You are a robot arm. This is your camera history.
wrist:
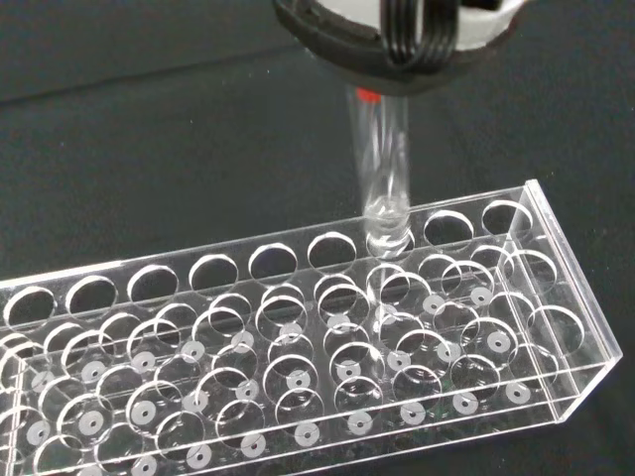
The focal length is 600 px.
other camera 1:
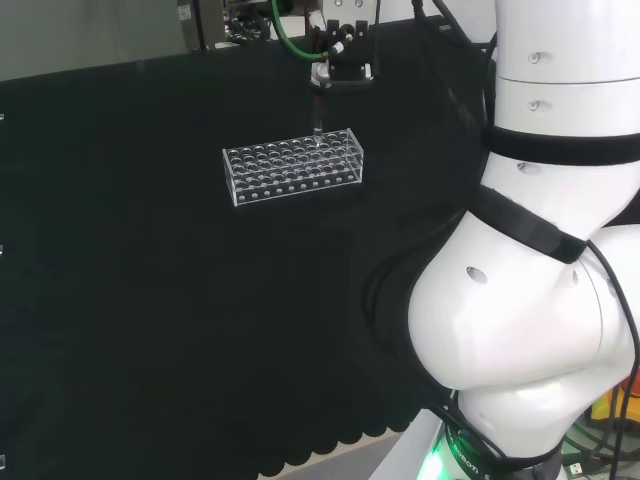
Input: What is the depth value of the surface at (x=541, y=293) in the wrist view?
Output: 249 millimetres
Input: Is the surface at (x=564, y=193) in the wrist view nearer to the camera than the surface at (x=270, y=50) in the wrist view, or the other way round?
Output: The surface at (x=564, y=193) in the wrist view
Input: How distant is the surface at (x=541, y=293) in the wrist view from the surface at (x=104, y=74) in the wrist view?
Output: 316 millimetres
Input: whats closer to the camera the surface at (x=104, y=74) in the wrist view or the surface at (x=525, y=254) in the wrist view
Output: The surface at (x=525, y=254) in the wrist view
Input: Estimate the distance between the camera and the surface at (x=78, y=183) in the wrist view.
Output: 361 millimetres
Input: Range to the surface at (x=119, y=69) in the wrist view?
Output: 413 millimetres
